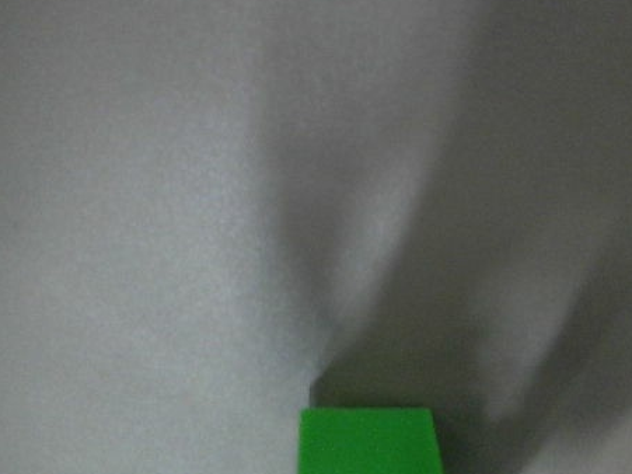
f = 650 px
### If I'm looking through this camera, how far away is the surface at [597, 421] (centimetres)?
14.7

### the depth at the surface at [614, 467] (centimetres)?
15.3

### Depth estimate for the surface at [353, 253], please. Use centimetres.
13.8

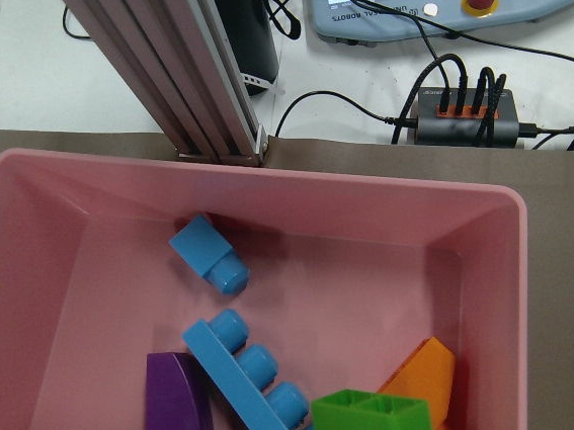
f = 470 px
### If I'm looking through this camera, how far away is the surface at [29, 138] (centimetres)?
43.3

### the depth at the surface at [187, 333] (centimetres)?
31.9

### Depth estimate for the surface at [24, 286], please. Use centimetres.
33.1

